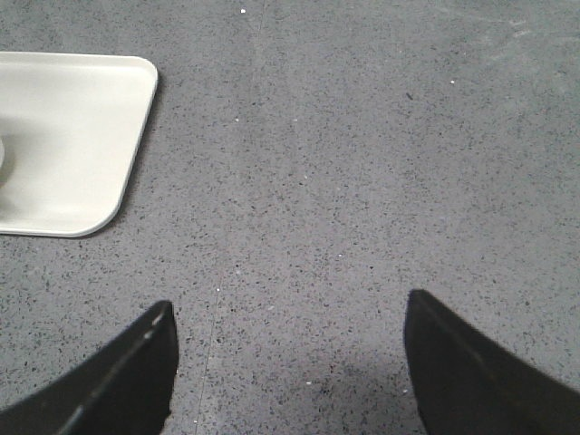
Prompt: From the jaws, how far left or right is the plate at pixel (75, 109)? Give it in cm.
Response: left: 21.9

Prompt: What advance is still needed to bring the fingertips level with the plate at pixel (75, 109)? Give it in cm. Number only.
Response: 35.9

